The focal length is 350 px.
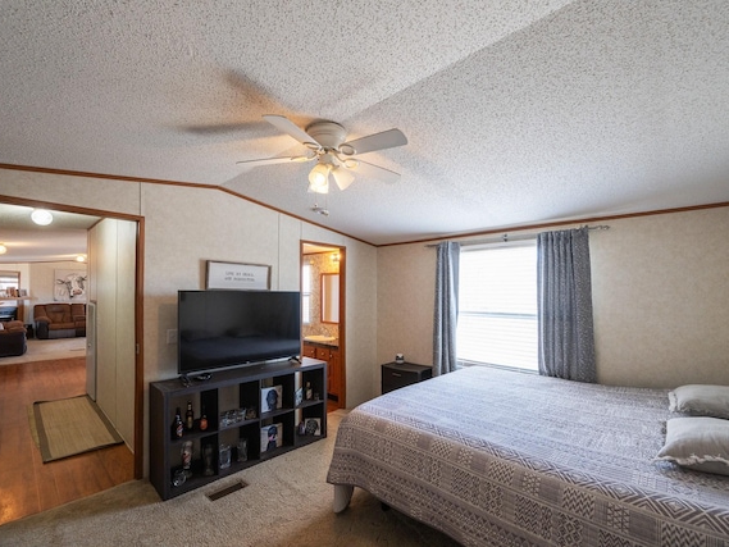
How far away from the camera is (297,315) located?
362 centimetres

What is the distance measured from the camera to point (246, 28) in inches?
49.4

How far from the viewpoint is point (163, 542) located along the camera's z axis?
2150mm

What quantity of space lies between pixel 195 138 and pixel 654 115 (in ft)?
8.38

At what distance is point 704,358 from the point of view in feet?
9.19

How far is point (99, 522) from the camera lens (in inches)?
92.2

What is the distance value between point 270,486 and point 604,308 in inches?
132

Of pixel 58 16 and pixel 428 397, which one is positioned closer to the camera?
pixel 58 16

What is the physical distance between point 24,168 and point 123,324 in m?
1.59

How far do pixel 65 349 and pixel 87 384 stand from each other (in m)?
4.58

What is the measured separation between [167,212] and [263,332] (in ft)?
4.47

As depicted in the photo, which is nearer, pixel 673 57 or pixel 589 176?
pixel 673 57

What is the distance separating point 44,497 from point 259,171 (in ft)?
9.66

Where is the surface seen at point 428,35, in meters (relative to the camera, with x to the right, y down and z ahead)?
(0.24, -0.89, 1.29)

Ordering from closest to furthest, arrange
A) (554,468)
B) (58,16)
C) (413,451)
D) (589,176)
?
(58,16), (554,468), (413,451), (589,176)

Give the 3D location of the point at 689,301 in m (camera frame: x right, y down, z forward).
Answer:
(2.74, 0.24, 2.87)

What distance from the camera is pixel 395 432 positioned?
2157 millimetres

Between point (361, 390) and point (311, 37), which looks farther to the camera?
point (361, 390)

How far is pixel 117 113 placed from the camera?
1795mm

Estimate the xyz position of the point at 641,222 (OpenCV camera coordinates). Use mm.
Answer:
(2515, -465, 3106)

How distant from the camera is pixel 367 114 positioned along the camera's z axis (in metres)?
1.93

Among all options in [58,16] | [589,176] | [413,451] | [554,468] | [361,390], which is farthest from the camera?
[361,390]

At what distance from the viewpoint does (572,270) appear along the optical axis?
131 inches
